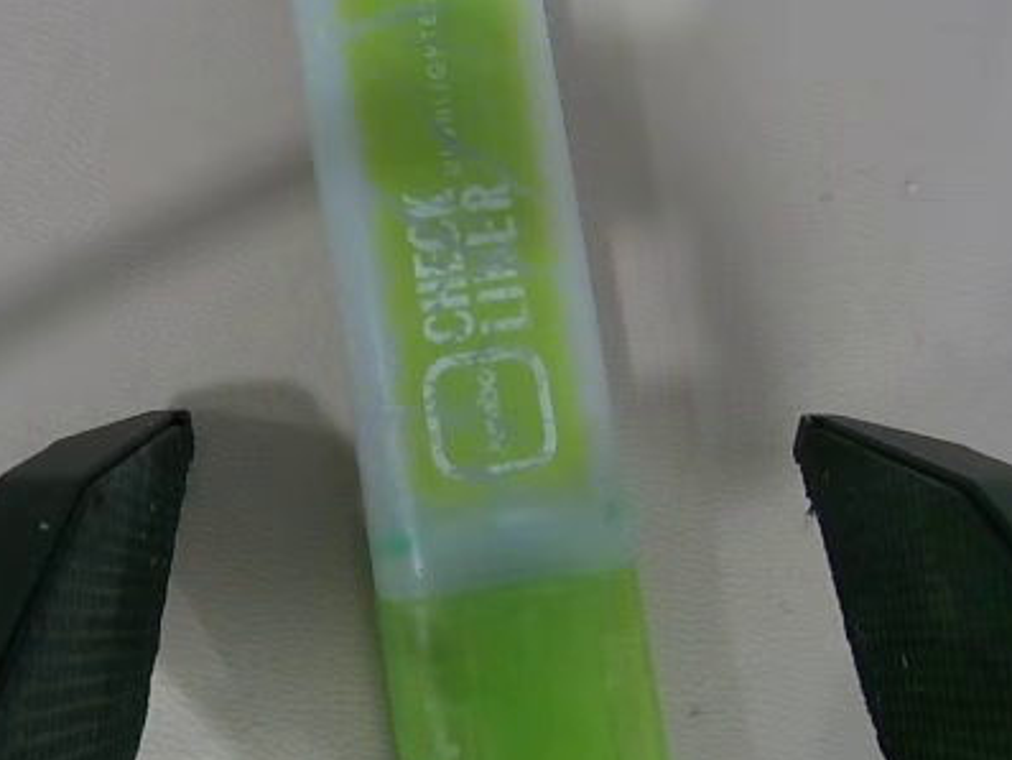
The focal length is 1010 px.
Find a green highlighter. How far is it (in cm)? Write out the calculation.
Position in the image: (513, 618)
Opposite edges: (358, 393), (600, 354)
Apparent size = √((600 - 358)² + (393 - 354)²) = 245 px
True size ≈ 2.2 cm
Distance from the camera = focal length · true size / apparent size = 1010 · 2.2 / 245 = 9.1 cm
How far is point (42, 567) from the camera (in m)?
0.067
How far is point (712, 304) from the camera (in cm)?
11.2
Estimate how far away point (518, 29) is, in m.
0.094
